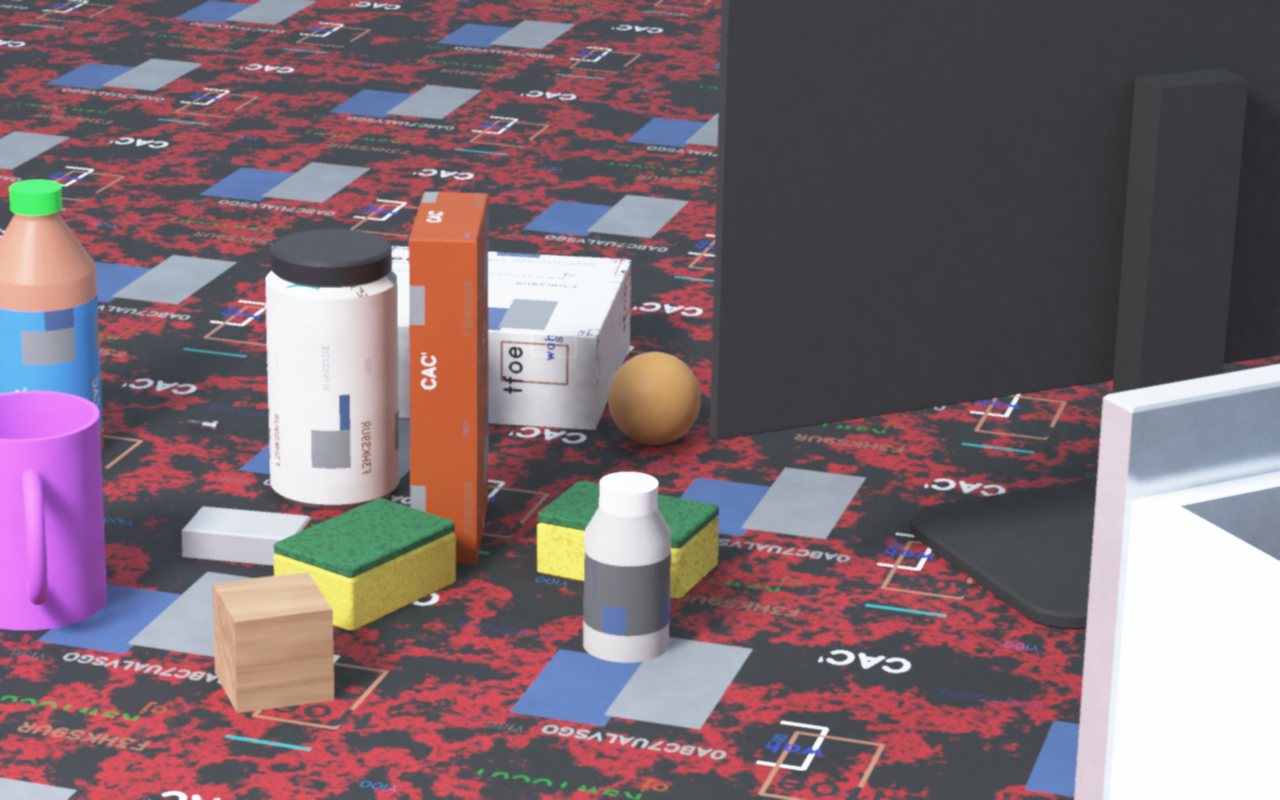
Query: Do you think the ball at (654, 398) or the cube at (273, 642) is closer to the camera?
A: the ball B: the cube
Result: B
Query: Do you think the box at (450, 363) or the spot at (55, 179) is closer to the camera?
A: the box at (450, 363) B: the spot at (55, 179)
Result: A
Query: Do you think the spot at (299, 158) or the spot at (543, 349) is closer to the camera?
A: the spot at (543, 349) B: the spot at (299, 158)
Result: A
